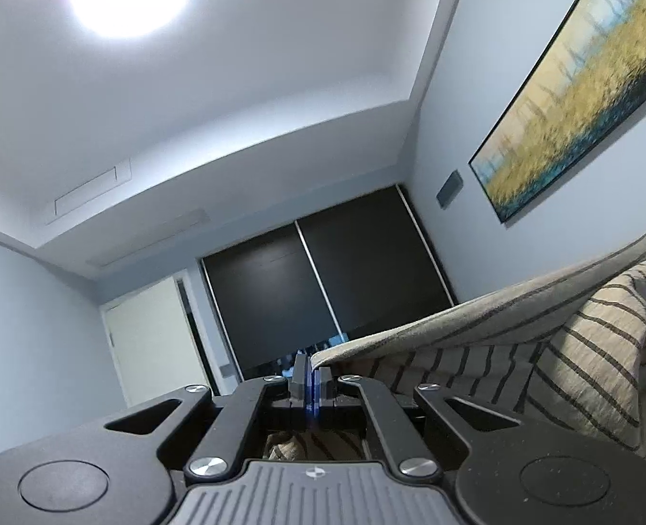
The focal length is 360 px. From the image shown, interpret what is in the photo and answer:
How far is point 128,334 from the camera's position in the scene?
249.5 centimetres

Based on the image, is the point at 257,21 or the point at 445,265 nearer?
the point at 257,21

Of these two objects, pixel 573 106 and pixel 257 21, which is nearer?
pixel 573 106

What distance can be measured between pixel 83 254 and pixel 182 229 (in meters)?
0.810

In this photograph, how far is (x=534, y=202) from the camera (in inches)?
58.69

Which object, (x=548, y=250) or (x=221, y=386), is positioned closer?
(x=548, y=250)

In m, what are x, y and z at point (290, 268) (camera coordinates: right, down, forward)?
(-0.247, 0.045, 2.752)

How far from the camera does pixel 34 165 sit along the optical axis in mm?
1540

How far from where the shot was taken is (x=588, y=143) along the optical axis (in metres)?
1.019

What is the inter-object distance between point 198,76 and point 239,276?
156.0cm

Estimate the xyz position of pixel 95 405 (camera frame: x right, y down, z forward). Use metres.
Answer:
(-1.552, 0.962, 1.929)

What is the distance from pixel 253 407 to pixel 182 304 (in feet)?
8.832

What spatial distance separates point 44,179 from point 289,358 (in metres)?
2.119

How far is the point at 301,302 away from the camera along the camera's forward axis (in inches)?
105.29

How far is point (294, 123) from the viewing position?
2017 mm

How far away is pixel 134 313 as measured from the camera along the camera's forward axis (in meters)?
2.538

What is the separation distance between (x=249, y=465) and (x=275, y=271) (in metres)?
2.708

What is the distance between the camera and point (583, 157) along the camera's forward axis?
1084mm

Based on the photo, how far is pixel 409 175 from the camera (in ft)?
9.225

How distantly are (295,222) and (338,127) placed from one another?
93.7cm

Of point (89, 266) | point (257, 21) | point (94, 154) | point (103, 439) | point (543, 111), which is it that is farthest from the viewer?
point (89, 266)

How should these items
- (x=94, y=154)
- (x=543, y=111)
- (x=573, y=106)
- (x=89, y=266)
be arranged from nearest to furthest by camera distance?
(x=573, y=106) < (x=543, y=111) < (x=94, y=154) < (x=89, y=266)

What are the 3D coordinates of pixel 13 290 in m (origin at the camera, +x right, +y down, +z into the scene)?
(-1.871, 0.141, 1.551)
